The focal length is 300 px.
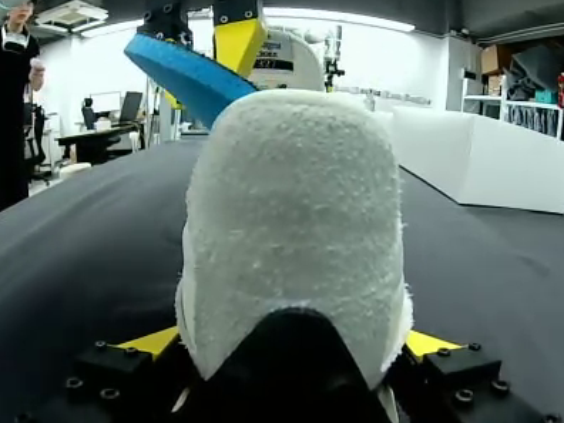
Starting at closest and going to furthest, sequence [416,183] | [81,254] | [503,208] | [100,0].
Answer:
1. [81,254]
2. [503,208]
3. [416,183]
4. [100,0]

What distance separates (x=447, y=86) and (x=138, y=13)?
17.096 feet

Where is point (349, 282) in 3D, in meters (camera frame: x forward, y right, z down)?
(0.068, 0.016, 0.017)

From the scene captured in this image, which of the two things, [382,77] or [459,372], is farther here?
[382,77]

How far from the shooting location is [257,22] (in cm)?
11.2

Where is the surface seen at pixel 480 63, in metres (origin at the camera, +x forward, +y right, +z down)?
(3.764, 3.309, -2.531)

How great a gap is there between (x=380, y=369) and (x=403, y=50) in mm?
5044

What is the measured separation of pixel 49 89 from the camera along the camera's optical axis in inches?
164.48

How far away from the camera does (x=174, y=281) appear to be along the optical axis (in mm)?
192

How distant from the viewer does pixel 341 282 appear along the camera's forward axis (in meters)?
0.068

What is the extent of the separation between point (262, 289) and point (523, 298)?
0.751 ft

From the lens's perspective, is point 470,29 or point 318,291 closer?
point 318,291

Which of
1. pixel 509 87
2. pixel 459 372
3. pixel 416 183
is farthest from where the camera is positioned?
pixel 509 87

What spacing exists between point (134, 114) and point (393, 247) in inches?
95.19

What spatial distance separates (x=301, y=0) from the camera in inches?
150.30

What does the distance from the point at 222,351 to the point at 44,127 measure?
6.037 metres

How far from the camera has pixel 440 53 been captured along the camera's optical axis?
154.55 inches

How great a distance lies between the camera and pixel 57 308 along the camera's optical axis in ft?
0.477

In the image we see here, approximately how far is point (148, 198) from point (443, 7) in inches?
218.51

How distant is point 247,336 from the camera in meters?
0.068

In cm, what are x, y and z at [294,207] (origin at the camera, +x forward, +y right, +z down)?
(6.5, 0.3, -0.1)

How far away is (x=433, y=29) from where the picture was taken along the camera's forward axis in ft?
12.414

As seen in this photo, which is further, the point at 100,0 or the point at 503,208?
the point at 100,0
